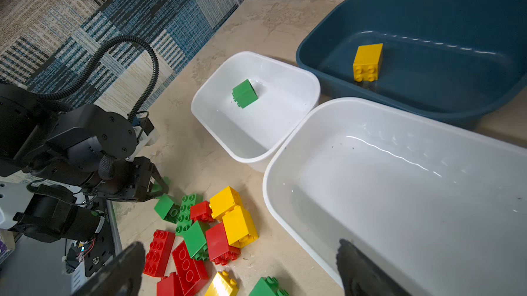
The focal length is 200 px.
To bring the yellow lego near (367,63) within the gripper's grasp, should the gripper travel toward the camera image's right side?
(A) yes
(B) no
A
Are both of these false from the camera's view: 'the small green brick near (194,236) is right of the gripper' and 'the gripper is left of the small green brick near (194,236)'?
(A) no
(B) yes
B
Would pushing the small green brick near (194,236) toward the gripper mean moving it rightward in the camera's view?
(A) no
(B) yes
B
